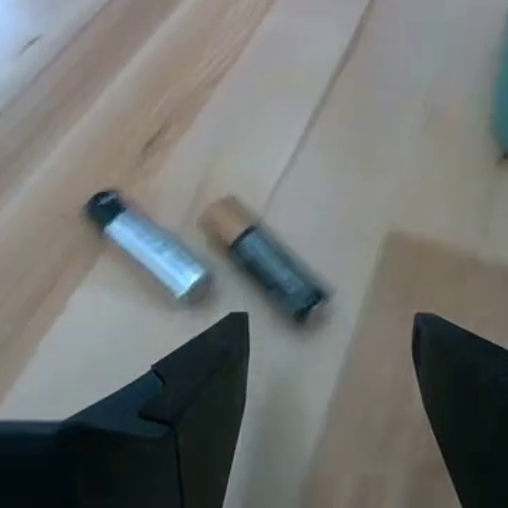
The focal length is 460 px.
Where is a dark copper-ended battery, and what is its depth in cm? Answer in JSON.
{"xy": [265, 260], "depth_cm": 14.1}
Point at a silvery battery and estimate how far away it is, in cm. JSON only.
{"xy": [143, 239], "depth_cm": 14.5}
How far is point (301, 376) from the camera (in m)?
0.136
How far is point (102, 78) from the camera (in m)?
0.198
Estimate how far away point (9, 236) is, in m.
0.158
